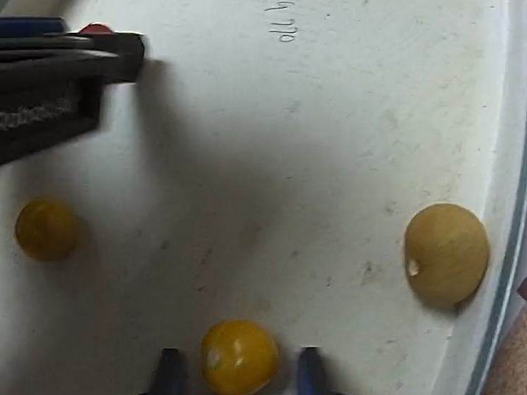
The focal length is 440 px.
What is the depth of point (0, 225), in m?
0.160
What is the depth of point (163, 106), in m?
0.153
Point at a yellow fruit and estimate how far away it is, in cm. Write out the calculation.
Pixel: (238, 349)
Edges: (201, 358), (278, 358)
Span in pixels = 278 − 201 = 77 px
Real span ≈ 2.1 cm
Distance = focal length × real span / span in pixels = 440 × 2.1 / 77 = 12.0 cm
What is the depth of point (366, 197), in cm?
13.3
